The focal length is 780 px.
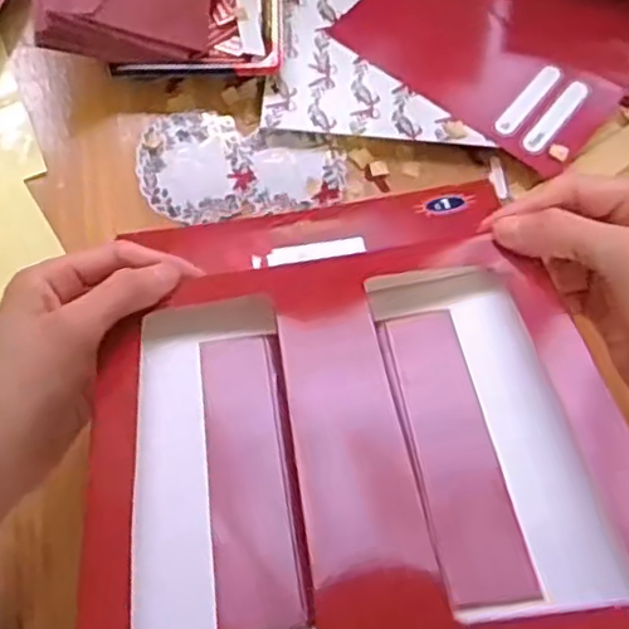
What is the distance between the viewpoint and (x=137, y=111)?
0.485 meters

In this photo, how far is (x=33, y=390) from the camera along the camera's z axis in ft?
1.026

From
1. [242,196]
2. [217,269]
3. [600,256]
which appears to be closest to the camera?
[600,256]

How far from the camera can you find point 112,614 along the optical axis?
259 mm

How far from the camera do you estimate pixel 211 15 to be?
501mm

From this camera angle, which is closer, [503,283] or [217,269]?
[503,283]

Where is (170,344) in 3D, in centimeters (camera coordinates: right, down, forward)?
(-6.2, 1.2, 33.2)

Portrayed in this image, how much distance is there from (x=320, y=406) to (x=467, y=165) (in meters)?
0.235

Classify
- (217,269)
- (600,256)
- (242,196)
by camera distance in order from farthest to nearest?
(242,196), (217,269), (600,256)

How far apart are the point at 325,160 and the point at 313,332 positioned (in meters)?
0.181

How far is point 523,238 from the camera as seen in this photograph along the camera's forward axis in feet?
1.131

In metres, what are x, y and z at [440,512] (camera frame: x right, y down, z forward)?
(0.043, 0.068, 0.291)

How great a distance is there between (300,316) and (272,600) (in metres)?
0.111

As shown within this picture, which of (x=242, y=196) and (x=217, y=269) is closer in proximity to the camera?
(x=217, y=269)

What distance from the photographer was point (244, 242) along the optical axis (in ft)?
1.275

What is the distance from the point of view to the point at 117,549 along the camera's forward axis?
270 millimetres

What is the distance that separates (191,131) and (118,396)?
220 millimetres

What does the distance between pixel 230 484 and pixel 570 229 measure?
0.562ft

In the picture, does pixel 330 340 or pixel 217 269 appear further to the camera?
pixel 217 269

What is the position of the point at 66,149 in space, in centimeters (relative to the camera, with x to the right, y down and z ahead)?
(-15.5, -10.3, 46.8)

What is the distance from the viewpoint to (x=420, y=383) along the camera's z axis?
328mm

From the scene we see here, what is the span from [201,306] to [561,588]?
6.72 inches

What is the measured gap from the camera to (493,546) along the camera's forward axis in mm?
282
